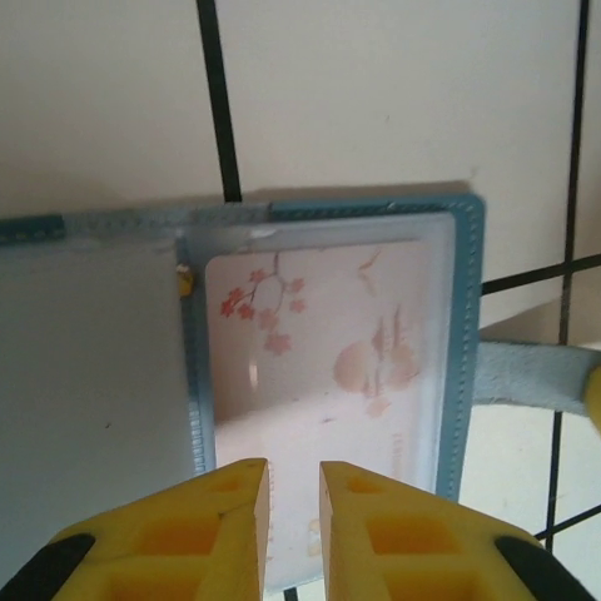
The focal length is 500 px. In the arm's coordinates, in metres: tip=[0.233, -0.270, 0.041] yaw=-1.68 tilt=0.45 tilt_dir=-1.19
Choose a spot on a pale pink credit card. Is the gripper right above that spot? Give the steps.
Pale pink credit card: pixel (327, 351)
Where the gripper would land: (253, 427)
Gap right in the picture ~ 0.018 m
Gap up in the picture ~ 0.016 m
Picture right, in the arm's axes = (cos(yaw), sin(yaw)) = (cos(-1.68), sin(-1.68)) = (-0.109, -0.994)
Picture up, in the arm's axes = (-sin(yaw), cos(yaw)) = (0.994, -0.109)
Move = gap right * picture right + gap up * picture up = 0.018 * (-0.109, -0.994) + 0.016 * (0.994, -0.109) = (0.014, -0.020) m
Goal = tip + move = (0.233, -0.270) + (0.014, -0.020) = (0.247, -0.290) m
Distance to move = sqrt(0.014**2 + (-0.020)**2) = 0.024 m
Lined up (within 0.02 m)? 0.024 >= 0.02, so no
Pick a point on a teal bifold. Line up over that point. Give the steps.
Teal bifold: pixel (39, 377)
Where the gripper would land: (253, 427)
Gap right in the picture ~ -0.044 m
Gap up in the picture ~ 0.016 m
Picture right, in the arm's axes = (cos(yaw), sin(yaw)) = (cos(-1.68), sin(-1.68)) = (-0.109, -0.994)
Picture up, in the arm's axes = (-sin(yaw), cos(yaw)) = (0.994, -0.109)
Move = gap right * picture right + gap up * picture up = -0.044 * (-0.109, -0.994) + 0.016 * (0.994, -0.109) = (0.021, 0.042) m
Goal = tip + move = (0.233, -0.270) + (0.021, 0.042) = (0.254, -0.228) m
Distance to move = sqrt(0.021**2 + 0.042**2) = 0.047 m
Lined up to begin with (within 0.02 m)? 0.047 >= 0.02, so no
